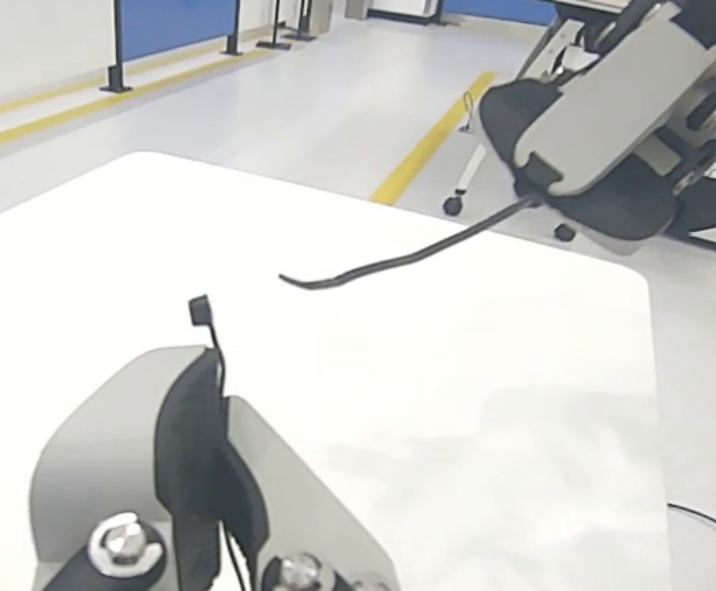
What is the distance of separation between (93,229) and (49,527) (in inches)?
22.14

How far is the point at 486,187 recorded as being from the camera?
273.4cm

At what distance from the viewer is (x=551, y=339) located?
0.558m

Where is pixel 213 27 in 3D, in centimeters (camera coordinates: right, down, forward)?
(-88.5, -163.5, 416.2)

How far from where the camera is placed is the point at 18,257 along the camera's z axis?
530mm

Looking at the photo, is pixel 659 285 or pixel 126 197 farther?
pixel 659 285

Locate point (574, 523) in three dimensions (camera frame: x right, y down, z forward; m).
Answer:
(0.121, 0.128, 0.383)

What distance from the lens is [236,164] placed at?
2.705m

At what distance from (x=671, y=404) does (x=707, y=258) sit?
99.7cm

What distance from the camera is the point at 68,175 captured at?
92.49 inches

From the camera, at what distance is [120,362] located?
0.434 metres

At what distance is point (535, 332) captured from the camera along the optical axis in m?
0.562

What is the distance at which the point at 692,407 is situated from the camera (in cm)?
168.5

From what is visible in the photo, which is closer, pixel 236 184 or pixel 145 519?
pixel 145 519

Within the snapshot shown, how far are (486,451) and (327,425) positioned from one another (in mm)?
98

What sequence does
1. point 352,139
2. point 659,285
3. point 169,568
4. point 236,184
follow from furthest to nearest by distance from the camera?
point 352,139
point 659,285
point 236,184
point 169,568

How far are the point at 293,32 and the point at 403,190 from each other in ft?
9.558
